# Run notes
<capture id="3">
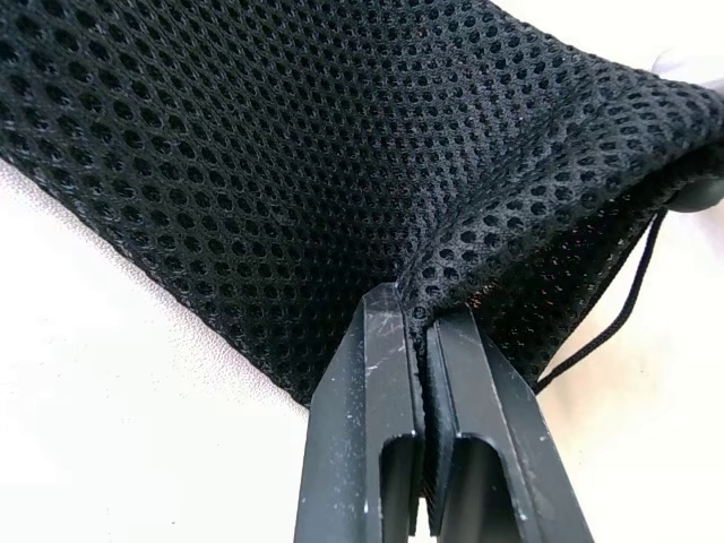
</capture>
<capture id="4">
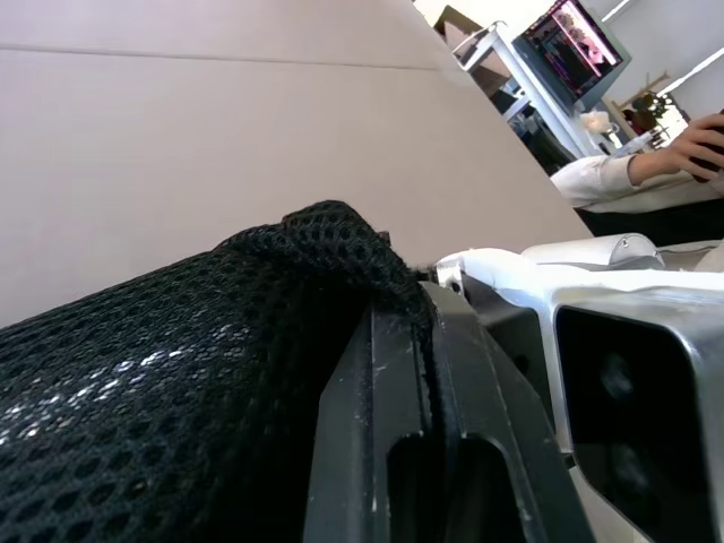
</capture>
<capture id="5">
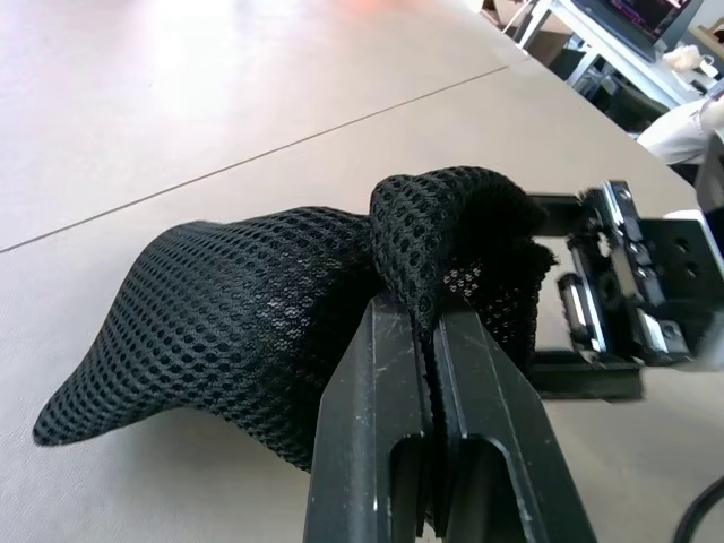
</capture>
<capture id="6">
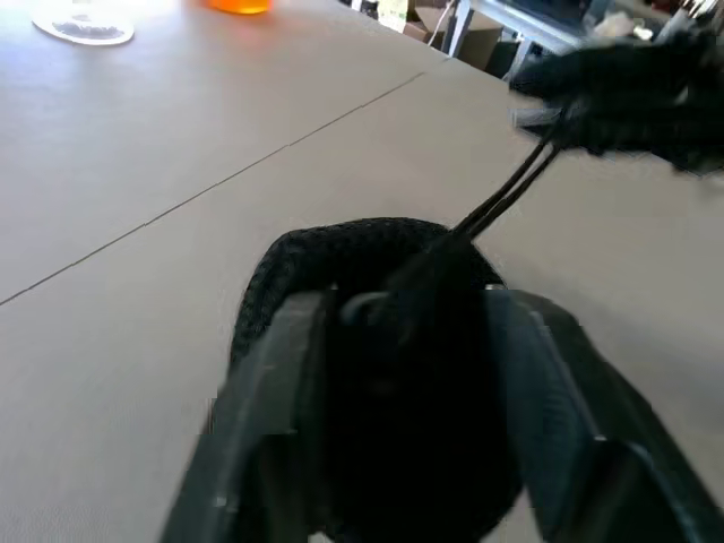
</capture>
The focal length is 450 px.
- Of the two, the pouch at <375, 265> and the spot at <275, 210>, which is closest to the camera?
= pouch at <375, 265>
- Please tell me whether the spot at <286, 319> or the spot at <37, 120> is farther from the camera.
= spot at <37, 120>
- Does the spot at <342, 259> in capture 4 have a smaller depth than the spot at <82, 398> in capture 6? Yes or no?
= yes
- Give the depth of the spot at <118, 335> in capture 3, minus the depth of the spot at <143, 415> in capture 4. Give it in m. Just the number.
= 0.021
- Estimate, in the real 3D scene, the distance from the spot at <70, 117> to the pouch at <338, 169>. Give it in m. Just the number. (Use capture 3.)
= 0.057
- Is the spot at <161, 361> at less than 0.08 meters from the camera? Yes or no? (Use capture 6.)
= no
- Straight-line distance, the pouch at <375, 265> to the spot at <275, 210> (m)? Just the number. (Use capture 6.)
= 0.157
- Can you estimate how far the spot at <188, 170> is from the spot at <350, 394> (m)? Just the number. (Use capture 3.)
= 0.052
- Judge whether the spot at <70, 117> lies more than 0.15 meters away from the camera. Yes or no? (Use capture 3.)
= no
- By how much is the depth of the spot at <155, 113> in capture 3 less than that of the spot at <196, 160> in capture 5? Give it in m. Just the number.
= 0.140
